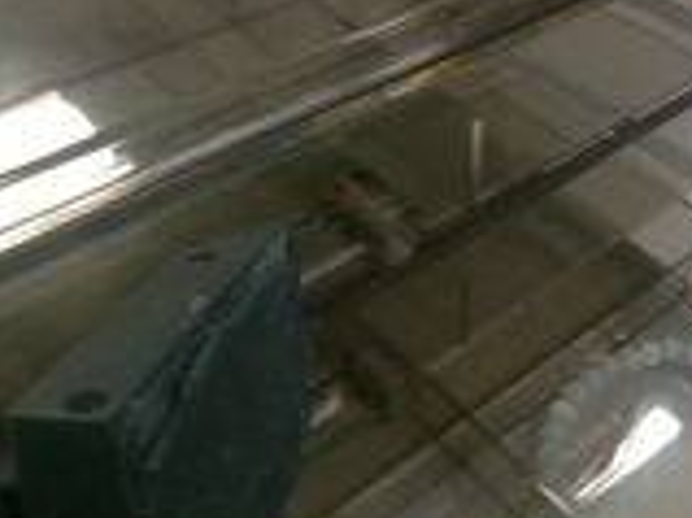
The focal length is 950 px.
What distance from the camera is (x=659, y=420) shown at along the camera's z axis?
0.199 m

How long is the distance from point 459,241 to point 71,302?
62mm

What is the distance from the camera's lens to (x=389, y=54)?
4.80 inches

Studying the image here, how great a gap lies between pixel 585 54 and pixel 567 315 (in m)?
0.065

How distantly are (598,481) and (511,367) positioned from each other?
0.031 m

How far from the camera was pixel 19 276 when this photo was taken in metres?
0.105

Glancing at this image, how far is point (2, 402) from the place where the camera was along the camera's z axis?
4.45 inches

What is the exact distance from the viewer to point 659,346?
21.0 centimetres

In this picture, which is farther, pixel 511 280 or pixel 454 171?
pixel 511 280

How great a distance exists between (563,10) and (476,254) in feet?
0.140

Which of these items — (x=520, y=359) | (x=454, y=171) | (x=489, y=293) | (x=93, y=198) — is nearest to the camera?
(x=93, y=198)

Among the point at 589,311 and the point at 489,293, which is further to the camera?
the point at 589,311

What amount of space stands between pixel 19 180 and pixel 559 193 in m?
0.090

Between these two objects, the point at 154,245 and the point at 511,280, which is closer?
the point at 154,245

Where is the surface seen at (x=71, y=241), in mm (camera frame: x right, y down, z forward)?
(-27, -2, 107)

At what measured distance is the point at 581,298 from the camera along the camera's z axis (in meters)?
0.191

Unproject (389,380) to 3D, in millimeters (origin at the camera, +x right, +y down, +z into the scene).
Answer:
(8, 20, 160)

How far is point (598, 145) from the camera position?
0.530 feet

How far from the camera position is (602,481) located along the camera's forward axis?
190 millimetres

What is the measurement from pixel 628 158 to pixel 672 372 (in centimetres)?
6.2

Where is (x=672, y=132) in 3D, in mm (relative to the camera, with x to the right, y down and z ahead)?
(63, -25, 176)

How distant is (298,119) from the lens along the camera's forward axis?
11.6 centimetres

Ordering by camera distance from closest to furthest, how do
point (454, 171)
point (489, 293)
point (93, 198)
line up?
point (93, 198)
point (454, 171)
point (489, 293)
